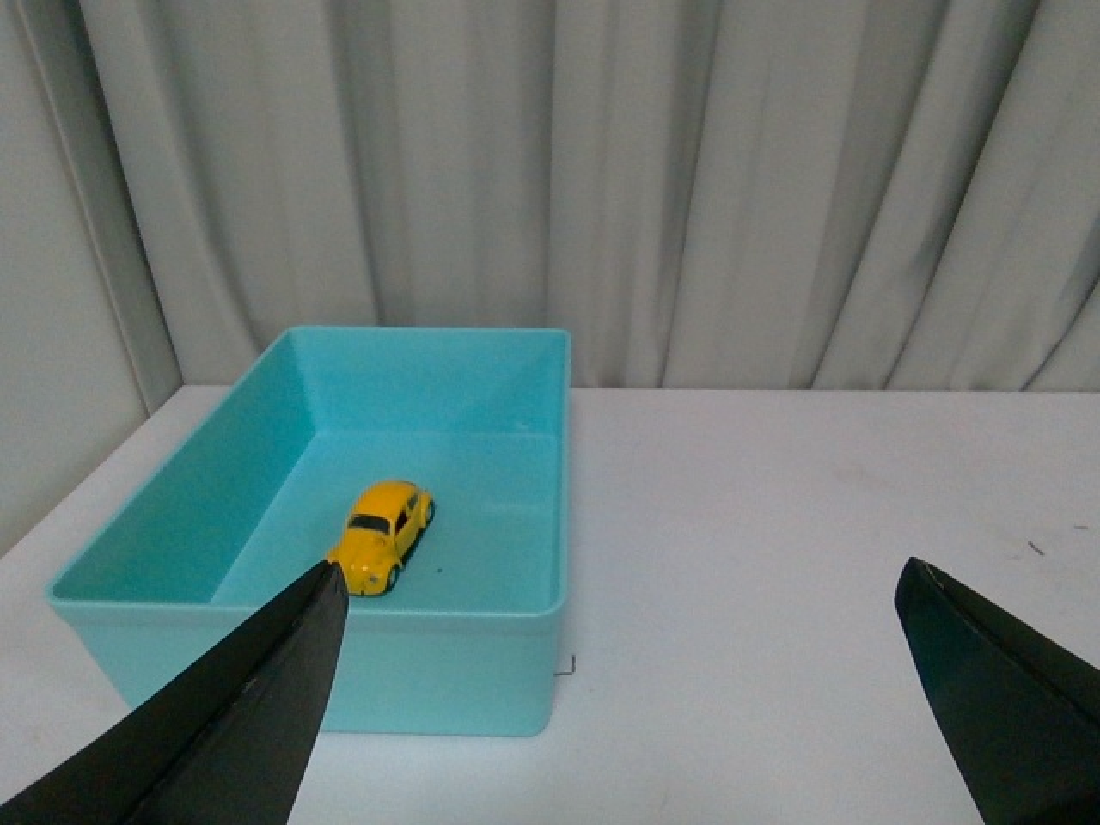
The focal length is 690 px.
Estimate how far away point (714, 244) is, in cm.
55.3
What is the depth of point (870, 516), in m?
0.533
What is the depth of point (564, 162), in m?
0.511
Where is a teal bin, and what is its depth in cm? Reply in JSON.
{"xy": [346, 408], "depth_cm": 60.2}
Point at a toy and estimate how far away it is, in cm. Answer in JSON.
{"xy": [391, 514], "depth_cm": 43.1}
